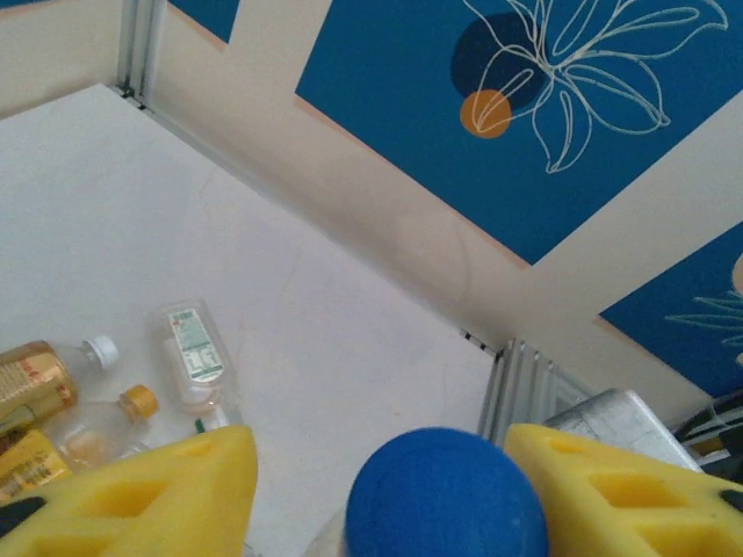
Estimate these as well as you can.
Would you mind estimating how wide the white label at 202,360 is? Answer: 29 millimetres
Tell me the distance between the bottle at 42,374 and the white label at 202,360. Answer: 123 millimetres
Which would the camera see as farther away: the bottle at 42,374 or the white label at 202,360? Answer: the white label
